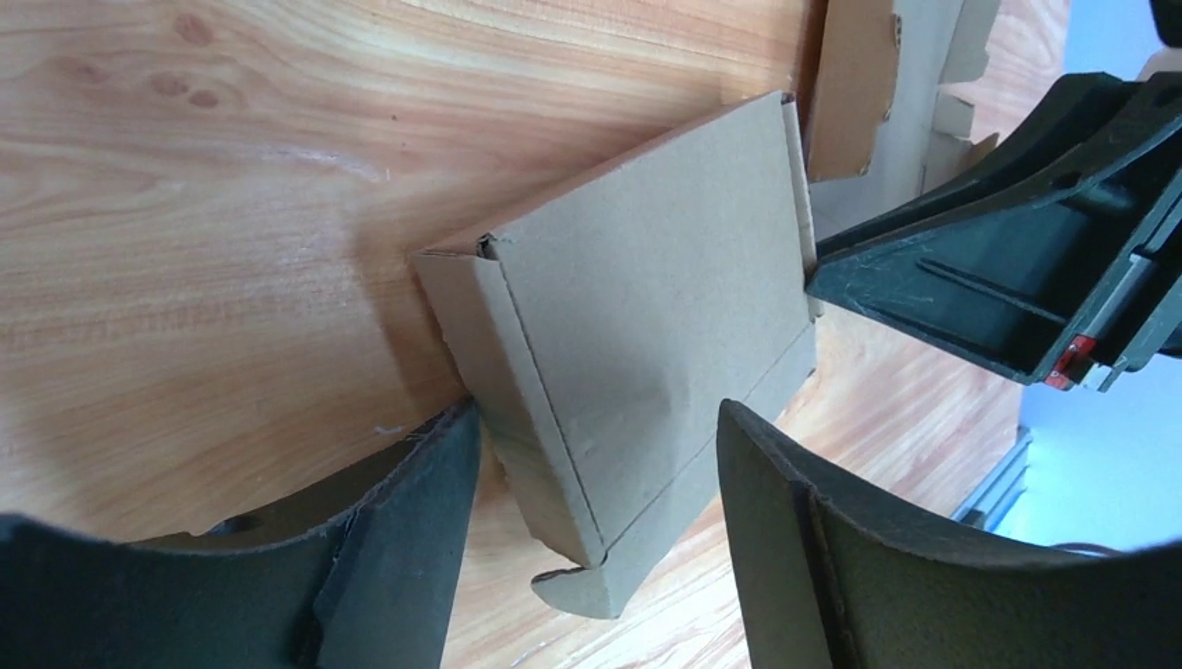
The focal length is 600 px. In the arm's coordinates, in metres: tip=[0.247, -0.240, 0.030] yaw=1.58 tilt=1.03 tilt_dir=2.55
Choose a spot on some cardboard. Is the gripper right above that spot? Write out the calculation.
Cardboard: at (618, 296)
Where the gripper would land: (596, 410)
Gap right in the picture ≈ -0.001 m
Gap up in the picture ≈ 0.029 m
Picture right, in the arm's axes = (cos(yaw), sin(yaw)) = (cos(1.58), sin(1.58)) = (-0.009, 1.000)
Picture up, in the arm's axes = (-sin(yaw), cos(yaw)) = (-1.000, -0.009)
Move = gap right × picture right + gap up × picture up = -0.001 × (-0.009, 1.000) + 0.029 × (-1.000, -0.009) = (-0.029, -0.001) m
Target = tip + move = (0.247, -0.240) + (-0.029, -0.001) = (0.218, -0.241) m
Distance to move = √((-0.029)² + (-0.001)²) = 0.029 m
Lined up (within 0.02 m)? 0.029 ≥ 0.02, so no
